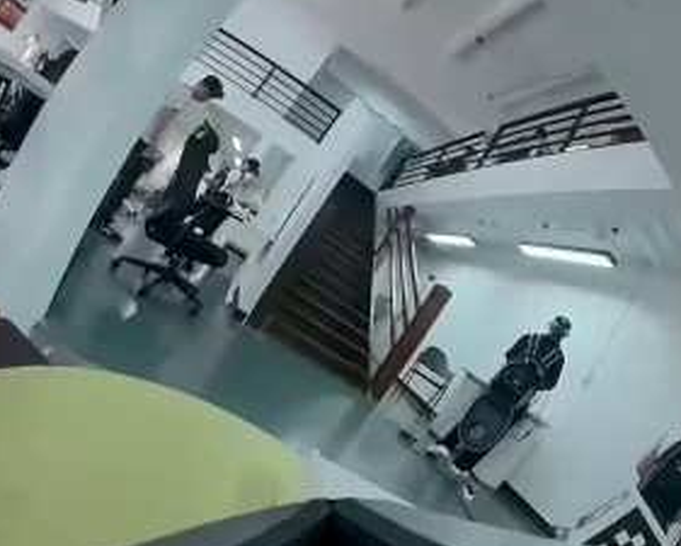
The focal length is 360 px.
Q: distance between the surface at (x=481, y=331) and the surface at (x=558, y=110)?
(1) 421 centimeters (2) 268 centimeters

(2)

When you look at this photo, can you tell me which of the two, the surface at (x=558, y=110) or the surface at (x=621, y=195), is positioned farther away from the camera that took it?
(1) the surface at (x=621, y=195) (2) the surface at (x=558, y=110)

(2)

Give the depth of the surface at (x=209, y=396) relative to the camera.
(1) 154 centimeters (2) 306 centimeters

(1)

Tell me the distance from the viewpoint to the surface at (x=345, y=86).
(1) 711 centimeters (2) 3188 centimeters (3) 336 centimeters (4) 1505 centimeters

(1)

